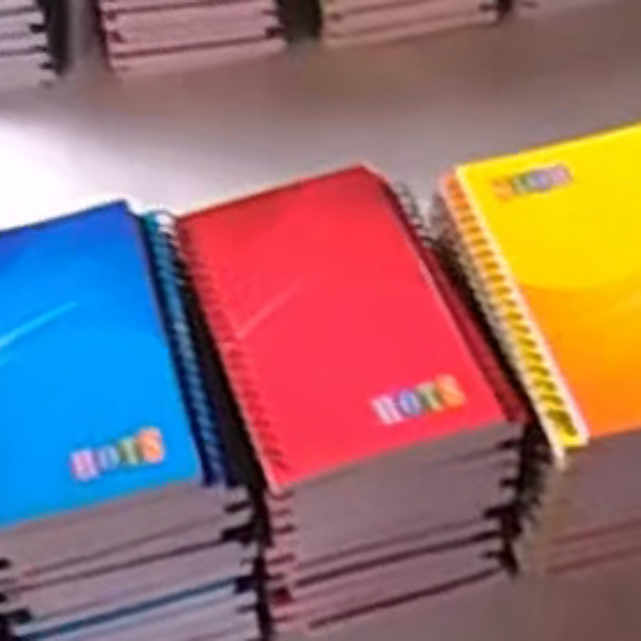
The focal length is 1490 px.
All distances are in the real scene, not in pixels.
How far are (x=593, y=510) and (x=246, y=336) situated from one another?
0.452 feet

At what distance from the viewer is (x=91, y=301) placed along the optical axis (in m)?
0.53

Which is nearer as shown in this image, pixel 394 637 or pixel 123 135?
pixel 394 637

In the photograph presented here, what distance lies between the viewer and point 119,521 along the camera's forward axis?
0.49m

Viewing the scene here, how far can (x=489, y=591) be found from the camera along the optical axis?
1.941 feet

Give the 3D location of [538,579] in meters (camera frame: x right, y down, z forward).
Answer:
(0.082, 0.098, 0.591)

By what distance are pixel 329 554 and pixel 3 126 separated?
30.9 centimetres

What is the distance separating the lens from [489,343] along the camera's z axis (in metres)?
0.53

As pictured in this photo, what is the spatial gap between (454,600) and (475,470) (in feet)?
0.26

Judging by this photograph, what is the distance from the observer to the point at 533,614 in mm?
591

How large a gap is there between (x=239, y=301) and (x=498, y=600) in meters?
0.16

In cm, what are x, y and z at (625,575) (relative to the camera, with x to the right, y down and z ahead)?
(11.5, 9.5, 59.2)

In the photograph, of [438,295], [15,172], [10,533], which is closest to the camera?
[10,533]

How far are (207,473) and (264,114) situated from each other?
0.30 meters

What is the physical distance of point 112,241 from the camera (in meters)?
0.55

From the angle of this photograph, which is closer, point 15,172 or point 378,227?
point 378,227

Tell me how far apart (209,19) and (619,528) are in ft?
1.10

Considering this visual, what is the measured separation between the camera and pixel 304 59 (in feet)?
2.52

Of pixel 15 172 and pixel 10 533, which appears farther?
pixel 15 172

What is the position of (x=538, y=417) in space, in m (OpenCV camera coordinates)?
(0.072, 0.032, 0.517)

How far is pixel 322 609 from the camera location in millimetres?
564

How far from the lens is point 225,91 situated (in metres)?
0.76

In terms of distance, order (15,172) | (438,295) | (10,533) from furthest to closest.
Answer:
(15,172) → (438,295) → (10,533)
